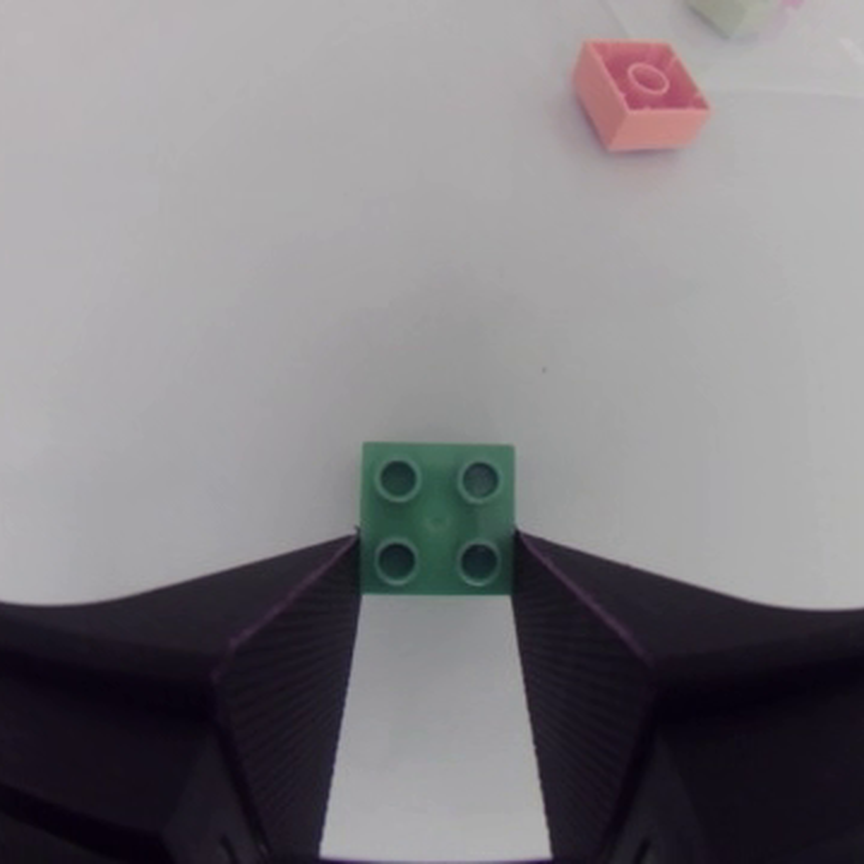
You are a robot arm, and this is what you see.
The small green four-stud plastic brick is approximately 0.030 metres in width.
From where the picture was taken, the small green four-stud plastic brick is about 0.107 metres away.
